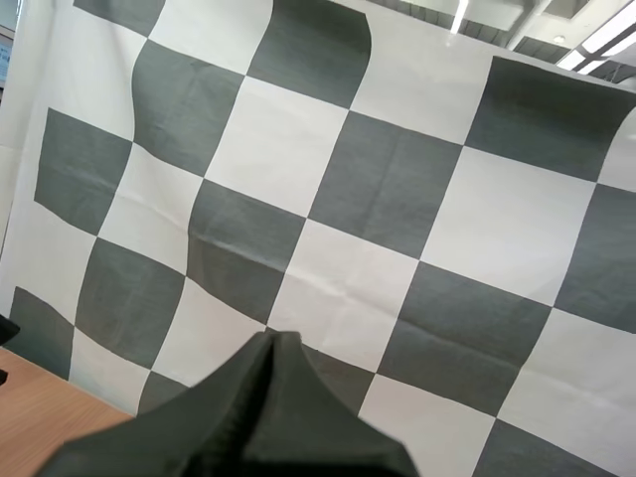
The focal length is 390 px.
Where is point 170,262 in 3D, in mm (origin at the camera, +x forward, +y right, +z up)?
(569, -222, -30)

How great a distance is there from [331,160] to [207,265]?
0.229m

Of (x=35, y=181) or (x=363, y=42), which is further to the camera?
(x=35, y=181)

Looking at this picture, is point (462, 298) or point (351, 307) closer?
point (462, 298)

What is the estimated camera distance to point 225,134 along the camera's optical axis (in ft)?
1.730

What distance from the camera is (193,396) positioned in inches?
2.86

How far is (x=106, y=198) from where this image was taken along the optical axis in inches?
22.87

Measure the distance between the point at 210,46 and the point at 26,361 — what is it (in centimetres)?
57.6

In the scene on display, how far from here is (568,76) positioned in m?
0.449

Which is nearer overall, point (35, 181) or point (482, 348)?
point (482, 348)

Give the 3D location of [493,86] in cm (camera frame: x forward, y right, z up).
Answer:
(46.6, 21.1, 19.0)

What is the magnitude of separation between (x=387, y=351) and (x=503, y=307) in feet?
0.489

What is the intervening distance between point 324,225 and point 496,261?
0.698 ft

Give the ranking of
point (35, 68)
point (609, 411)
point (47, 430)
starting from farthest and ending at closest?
point (35, 68) → point (47, 430) → point (609, 411)

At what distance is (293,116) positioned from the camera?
510mm

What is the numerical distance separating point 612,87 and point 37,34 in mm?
792

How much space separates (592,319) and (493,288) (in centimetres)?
11.1

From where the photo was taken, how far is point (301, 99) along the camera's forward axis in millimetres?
508

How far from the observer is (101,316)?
1.967 feet

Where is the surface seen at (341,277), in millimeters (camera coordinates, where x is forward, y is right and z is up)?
(494, 27, -45)

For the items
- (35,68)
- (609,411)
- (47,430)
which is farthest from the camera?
(35,68)

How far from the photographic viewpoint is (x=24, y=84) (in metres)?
0.591

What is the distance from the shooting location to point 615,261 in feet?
1.404
